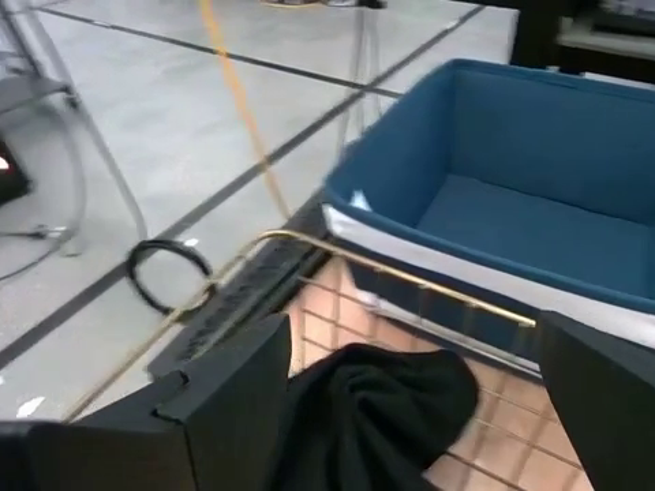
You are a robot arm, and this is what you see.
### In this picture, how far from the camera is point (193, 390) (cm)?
6.8 centimeters from the camera.

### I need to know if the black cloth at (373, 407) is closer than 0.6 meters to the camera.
yes

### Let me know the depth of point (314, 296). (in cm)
Maybe 40.4 centimeters.

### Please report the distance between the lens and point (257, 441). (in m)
0.085 meters or so.

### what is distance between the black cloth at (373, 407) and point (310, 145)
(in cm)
Just about 203.9 centimeters.

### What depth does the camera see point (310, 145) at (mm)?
About 2197 millimeters.

